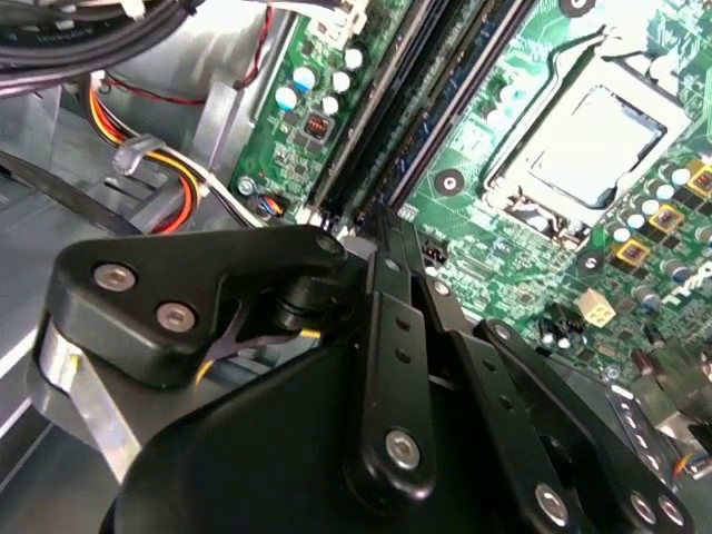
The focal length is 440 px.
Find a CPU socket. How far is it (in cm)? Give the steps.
Pixel: (602, 121)
Edges: (530, 106), (641, 176)
Span in pixels = √((641 - 530)² + (176 - 106)²) = 131 px
Actual span ≈ 5.2 cm
Depth = focal length · actual span / span in pixels = 440 · 5.2 / 131 = 17.5 cm
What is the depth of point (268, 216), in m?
0.194
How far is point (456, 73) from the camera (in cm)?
15.6
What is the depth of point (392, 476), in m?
0.059
